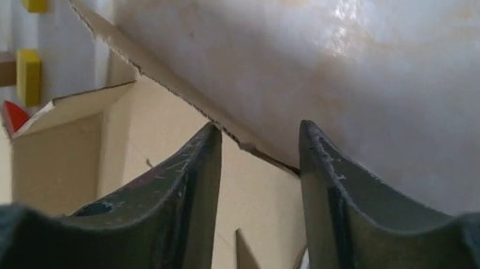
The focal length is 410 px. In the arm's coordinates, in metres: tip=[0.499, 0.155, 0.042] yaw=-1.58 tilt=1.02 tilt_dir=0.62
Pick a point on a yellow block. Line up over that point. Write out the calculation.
Yellow block: pixel (27, 58)
Spot straight below the gripper: (295, 123)
Offset right in the image ≈ -0.302 m
Offset up in the image ≈ 0.009 m
Image right, in the arm's axes = (cos(yaw), sin(yaw)) = (cos(-1.58), sin(-1.58)) = (-0.009, -1.000)
Image up, in the arm's axes = (-sin(yaw), cos(yaw)) = (1.000, -0.009)
Move = offset right × image right + offset up × image up = -0.302 × (-0.009, -1.000) + 0.009 × (1.000, -0.009) = (0.012, 0.302) m
Target = tip + move = (0.499, 0.155) + (0.012, 0.302) = (0.511, 0.457) m
Distance to move = √(0.012² + 0.302²) = 0.302 m
Lined up before the move (within 0.02 m)? 0.302 ≥ 0.02, so no
